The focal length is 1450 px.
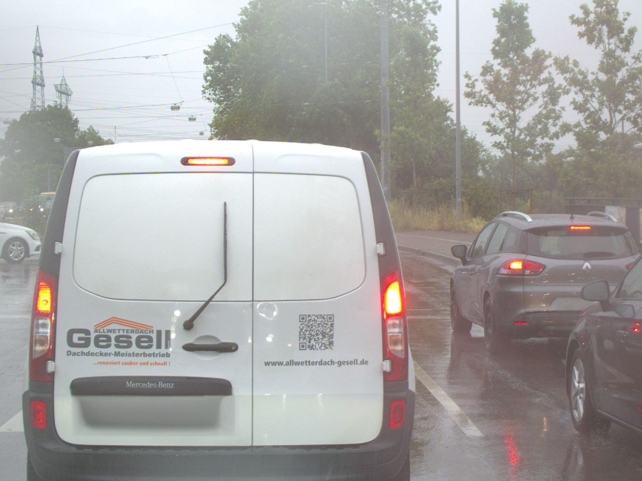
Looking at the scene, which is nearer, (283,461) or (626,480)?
(283,461)

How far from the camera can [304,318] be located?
6146 mm

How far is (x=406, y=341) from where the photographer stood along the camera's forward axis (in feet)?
20.7

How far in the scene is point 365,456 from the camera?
619cm

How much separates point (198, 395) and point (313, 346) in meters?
0.53

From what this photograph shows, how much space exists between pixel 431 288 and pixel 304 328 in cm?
56

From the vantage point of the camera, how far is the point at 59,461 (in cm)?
612

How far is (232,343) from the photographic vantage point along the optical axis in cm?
616

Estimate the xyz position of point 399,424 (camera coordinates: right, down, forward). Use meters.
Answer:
(0.32, 0.75, 5.97)

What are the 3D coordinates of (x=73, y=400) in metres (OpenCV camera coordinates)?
(-1.05, 0.68, 6.15)

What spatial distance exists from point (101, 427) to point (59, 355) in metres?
0.38

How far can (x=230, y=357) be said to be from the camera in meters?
6.14

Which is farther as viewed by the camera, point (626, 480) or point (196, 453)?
point (626, 480)

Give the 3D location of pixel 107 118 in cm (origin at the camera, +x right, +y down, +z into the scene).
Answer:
(-92, -52, 621)

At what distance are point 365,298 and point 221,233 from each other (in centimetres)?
67

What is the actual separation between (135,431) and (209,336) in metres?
0.51

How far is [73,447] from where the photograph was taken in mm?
6126

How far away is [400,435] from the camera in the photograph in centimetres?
627

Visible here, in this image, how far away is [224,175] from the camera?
22.5 ft

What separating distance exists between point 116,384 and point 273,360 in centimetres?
67
